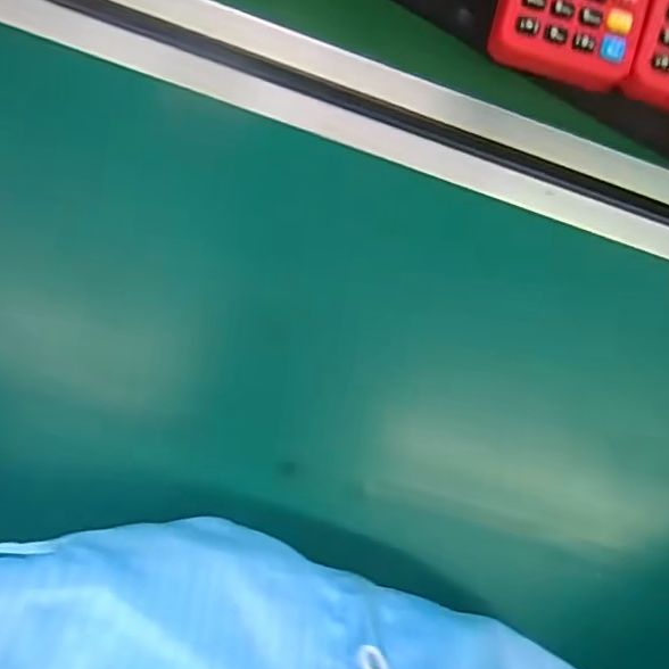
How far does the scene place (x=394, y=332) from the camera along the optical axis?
20.94 inches

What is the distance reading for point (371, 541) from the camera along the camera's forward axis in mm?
515

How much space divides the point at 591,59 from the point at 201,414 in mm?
369

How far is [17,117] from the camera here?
1.320 ft

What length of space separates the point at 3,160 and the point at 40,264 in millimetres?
72

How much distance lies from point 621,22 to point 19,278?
378mm

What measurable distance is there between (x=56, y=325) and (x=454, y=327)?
30.0 cm

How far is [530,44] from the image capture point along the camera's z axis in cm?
27.8

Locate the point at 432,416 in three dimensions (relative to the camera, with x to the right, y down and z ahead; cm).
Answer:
(7.7, 6.5, 51.8)

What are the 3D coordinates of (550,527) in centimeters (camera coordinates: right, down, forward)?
(15.1, 13.5, 46.3)

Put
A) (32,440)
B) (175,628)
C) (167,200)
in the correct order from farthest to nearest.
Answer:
1. (167,200)
2. (32,440)
3. (175,628)

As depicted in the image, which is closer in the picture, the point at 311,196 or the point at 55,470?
the point at 55,470

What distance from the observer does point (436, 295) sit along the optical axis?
0.520 meters

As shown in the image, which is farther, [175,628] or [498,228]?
[498,228]

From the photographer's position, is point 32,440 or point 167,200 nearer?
point 32,440

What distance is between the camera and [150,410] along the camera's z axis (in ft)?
1.631

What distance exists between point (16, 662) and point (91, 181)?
0.359 m

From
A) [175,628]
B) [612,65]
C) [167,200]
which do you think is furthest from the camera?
[167,200]

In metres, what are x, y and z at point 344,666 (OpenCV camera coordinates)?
(0.003, 0.101, 0.199)

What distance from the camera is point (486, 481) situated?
49.4 cm

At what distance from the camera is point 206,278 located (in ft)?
1.689

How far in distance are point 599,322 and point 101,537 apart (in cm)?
36.3

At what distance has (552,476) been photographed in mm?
470
